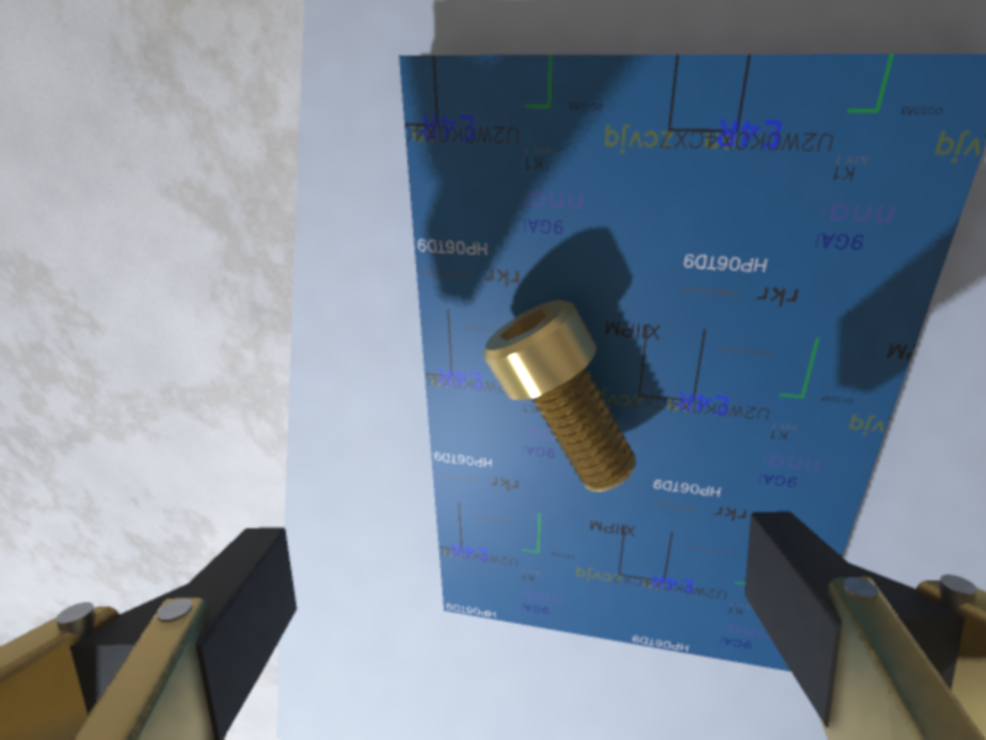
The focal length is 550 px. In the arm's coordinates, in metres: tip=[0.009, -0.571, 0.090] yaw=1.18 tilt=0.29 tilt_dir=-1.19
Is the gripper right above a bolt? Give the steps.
Bolt: pixel (569, 403)
Spot straight below the gripper: (553, 431)
Offset right in the picture ≈ 0.006 m
Offset up in the picture ≈ 0.021 m
Picture right, in the arm's axes = (cos(yaw), sin(yaw)) = (cos(1.18), sin(1.18)) = (0.381, 0.925)
Picture up, in the arm's axes = (-sin(yaw), cos(yaw)) = (-0.925, 0.381)
Move = offset right · picture right + offset up · picture up = 0.006 · (0.381, 0.925) + 0.021 · (-0.925, 0.381) = (-0.017, 0.014) m
Target = tip + move = (0.009, -0.571) + (-0.017, 0.014) = (-0.008, -0.557) m
Length of the move = √((-0.017)² + 0.014²) = 0.022 m
Lined up (within 0.02 m)? 0.022 ≥ 0.02, so no
